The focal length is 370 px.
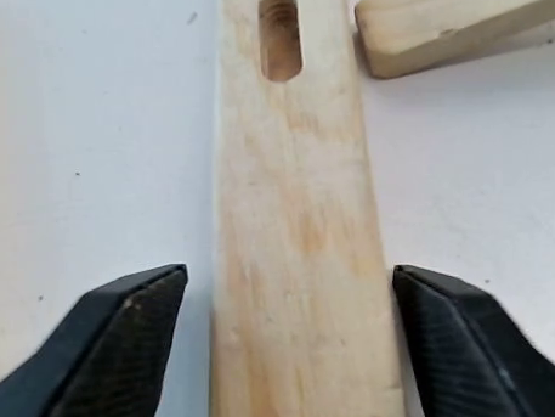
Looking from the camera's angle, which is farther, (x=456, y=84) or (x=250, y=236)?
(x=456, y=84)

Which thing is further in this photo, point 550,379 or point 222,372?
point 222,372

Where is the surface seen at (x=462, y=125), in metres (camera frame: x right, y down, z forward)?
(0.053, -0.024, 0.109)

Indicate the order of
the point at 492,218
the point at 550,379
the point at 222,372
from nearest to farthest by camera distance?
the point at 550,379
the point at 222,372
the point at 492,218

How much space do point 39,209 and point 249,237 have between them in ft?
0.22

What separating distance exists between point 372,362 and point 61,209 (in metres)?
0.10

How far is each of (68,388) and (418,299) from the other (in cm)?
6.9

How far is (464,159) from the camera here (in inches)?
4.14

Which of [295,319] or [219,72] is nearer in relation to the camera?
[295,319]

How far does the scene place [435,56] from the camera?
114mm

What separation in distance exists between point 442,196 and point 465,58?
0.05 meters

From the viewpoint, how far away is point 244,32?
105mm

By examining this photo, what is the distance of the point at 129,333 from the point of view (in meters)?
0.07

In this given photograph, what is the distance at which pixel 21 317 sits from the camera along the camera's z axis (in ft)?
0.33

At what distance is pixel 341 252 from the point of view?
81 mm

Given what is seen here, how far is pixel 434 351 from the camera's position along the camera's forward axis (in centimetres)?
7.5

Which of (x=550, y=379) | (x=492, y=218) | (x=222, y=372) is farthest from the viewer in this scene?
(x=492, y=218)

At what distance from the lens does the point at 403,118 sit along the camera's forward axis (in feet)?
0.37

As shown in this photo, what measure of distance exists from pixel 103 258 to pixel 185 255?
0.073 feet

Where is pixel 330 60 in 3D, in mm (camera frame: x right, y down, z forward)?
(14, -38, 99)

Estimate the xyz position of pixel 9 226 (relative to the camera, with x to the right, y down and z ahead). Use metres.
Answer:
(-0.077, 0.005, 0.107)

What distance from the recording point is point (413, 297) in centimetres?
8.3

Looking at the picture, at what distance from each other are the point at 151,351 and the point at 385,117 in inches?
3.56
